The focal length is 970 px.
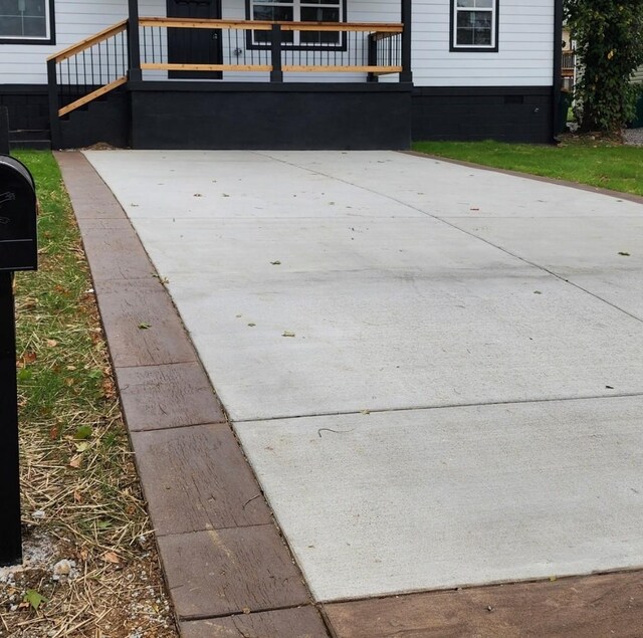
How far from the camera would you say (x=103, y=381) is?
178 inches

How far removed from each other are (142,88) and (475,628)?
15.3 m

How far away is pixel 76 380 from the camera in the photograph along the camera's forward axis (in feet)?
14.8

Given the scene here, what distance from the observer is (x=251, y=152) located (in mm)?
16859

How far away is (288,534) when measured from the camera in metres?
3.11

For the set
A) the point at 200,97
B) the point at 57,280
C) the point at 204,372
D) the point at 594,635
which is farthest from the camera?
the point at 200,97

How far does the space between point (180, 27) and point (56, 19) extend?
2.51m

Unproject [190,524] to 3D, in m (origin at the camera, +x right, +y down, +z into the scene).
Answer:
(-0.42, 0.66, 3.13)

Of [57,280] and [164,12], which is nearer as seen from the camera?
[57,280]

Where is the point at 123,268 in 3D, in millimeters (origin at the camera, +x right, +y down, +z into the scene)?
(-1333, -337, 6547)

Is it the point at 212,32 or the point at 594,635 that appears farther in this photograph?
the point at 212,32

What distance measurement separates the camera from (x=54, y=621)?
2.67 meters

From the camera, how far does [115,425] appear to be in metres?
4.00

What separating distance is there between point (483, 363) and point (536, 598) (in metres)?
2.20

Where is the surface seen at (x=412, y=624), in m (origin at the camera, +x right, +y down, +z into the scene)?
(0.24, 0.82, 2.62)

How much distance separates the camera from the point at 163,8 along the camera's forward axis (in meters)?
18.6

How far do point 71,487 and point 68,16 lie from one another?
1608cm

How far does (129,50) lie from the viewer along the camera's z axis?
17094 mm

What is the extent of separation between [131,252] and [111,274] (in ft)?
2.43

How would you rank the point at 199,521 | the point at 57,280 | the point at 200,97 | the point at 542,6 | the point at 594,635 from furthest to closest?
1. the point at 542,6
2. the point at 200,97
3. the point at 57,280
4. the point at 199,521
5. the point at 594,635

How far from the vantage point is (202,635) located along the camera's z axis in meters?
2.55

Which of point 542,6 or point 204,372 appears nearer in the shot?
point 204,372

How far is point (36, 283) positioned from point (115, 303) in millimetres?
801
